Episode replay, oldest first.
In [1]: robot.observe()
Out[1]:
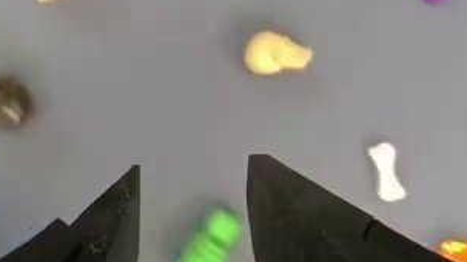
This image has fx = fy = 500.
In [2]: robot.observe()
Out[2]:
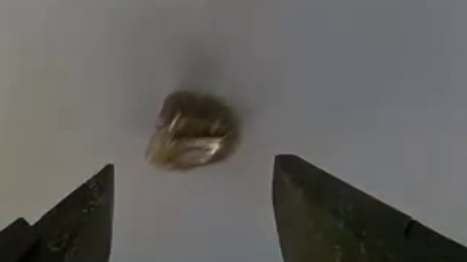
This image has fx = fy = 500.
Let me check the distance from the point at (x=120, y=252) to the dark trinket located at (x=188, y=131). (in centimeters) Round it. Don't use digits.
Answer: five centimetres
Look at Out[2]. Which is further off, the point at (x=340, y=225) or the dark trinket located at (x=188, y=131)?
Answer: the dark trinket located at (x=188, y=131)
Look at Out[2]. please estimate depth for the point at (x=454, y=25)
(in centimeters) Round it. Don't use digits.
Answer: twelve centimetres
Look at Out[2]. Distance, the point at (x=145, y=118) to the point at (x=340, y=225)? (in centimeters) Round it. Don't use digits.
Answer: seven centimetres
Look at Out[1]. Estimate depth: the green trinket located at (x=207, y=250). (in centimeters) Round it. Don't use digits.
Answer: twenty centimetres
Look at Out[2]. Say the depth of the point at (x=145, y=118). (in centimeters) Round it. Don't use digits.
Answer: thirteen centimetres
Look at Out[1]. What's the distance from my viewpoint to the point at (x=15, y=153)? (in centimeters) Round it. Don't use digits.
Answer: nineteen centimetres
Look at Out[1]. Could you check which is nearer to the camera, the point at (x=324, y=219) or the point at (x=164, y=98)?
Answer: the point at (x=324, y=219)
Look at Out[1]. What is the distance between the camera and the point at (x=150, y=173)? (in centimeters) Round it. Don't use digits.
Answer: twenty centimetres
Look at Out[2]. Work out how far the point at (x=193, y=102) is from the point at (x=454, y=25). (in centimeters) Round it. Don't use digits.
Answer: six centimetres
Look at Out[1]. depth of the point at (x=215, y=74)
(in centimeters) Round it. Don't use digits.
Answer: twenty centimetres
